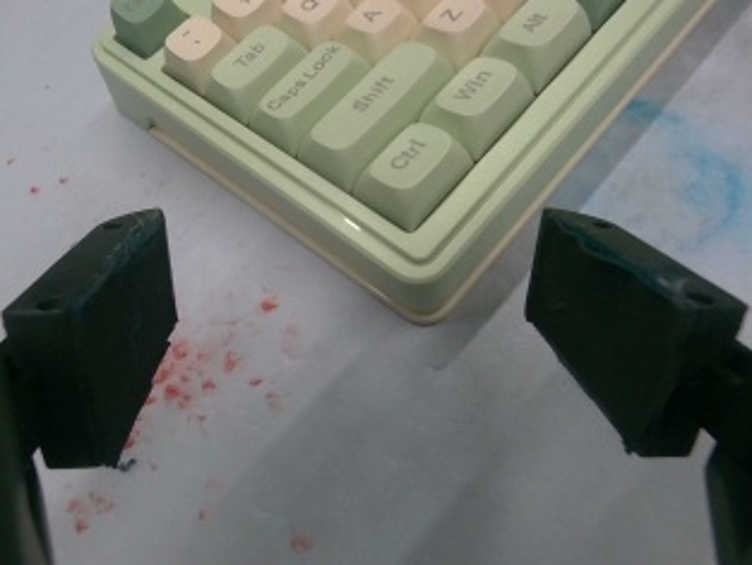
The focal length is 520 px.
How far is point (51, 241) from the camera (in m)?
0.175
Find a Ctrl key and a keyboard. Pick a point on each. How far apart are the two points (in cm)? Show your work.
Ctrl key: pixel (412, 176), depth ≈ 11.2 cm
Keyboard: pixel (392, 111), depth ≈ 12.2 cm
Offset across the image ≈ 1.7 cm
Depth offset = 12.2 - 11.2 = 1.0 cm
Straight-line distance = √(offset across the image² + depth offset²) = √(1.7² + 1.0²) = 2.0 cm
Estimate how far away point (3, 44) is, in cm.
24.5
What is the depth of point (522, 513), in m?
0.104
